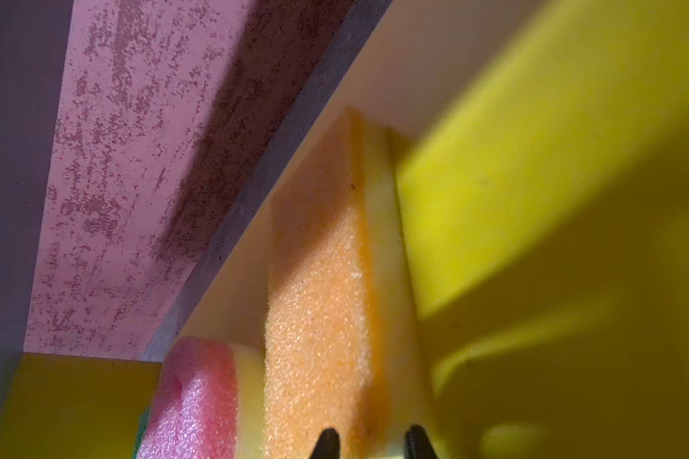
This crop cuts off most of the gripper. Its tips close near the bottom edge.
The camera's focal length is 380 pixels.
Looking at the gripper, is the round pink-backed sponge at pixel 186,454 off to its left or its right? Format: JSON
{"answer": "left"}
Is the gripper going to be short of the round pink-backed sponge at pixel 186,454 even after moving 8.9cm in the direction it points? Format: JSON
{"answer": false}
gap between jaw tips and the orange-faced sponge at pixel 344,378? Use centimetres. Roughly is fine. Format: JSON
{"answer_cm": 2}
